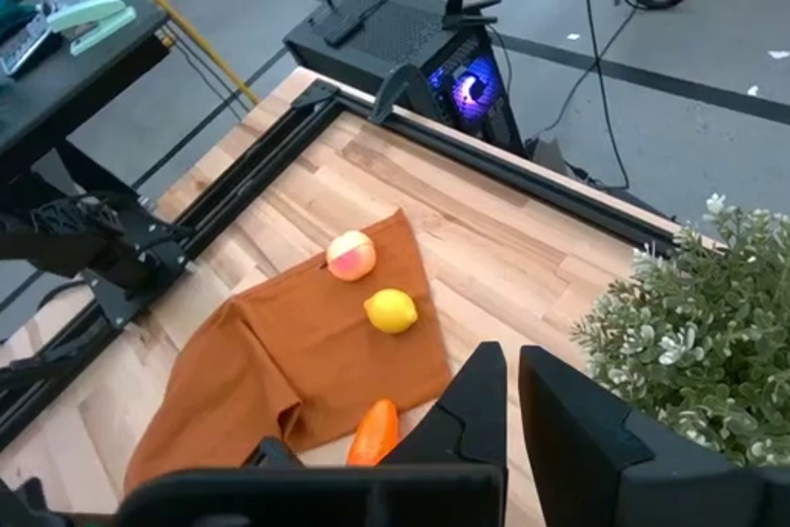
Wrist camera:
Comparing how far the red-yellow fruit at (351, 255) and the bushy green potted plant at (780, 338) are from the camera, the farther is the red-yellow fruit.
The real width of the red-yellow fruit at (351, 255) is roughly 5.2 centimetres.
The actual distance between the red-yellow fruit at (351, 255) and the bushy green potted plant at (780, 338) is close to 41.1 centimetres.
